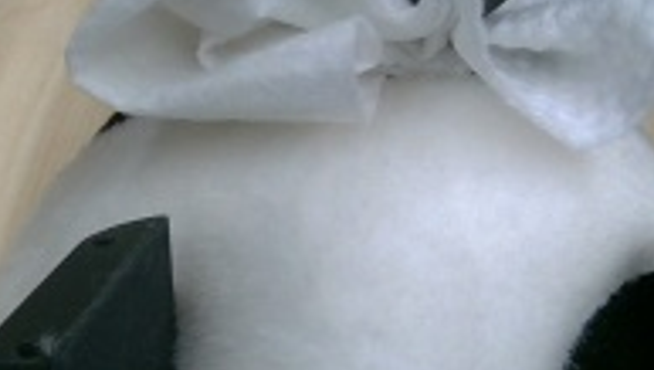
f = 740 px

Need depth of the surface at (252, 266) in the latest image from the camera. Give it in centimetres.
9.5cm
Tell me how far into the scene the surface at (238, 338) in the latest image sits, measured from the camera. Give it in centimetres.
9.1cm
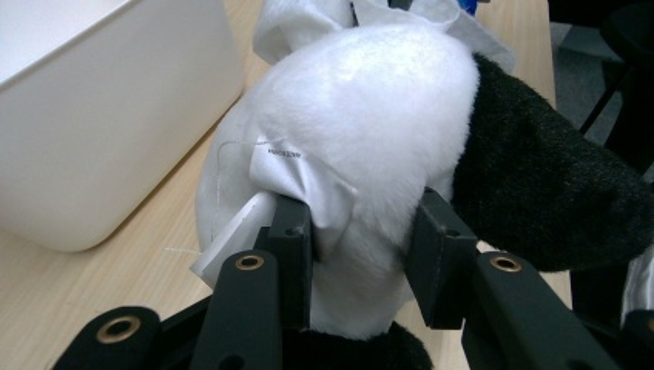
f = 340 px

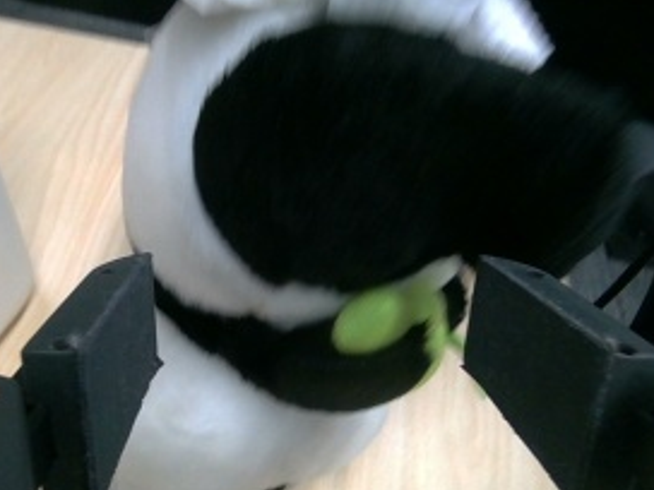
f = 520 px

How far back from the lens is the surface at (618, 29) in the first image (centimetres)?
10.0cm
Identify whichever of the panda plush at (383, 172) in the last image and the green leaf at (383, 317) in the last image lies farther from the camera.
the green leaf
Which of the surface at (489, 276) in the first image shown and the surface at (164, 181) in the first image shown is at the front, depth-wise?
the surface at (489, 276) in the first image shown
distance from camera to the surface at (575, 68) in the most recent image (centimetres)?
123.1cm
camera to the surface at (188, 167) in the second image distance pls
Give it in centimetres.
32.5cm
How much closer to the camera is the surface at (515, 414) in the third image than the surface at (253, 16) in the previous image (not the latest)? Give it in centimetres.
37.7cm
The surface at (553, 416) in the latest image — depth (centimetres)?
8.0cm
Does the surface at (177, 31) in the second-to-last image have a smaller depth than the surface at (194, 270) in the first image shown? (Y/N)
N
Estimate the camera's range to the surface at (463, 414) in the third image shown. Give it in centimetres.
28.9cm
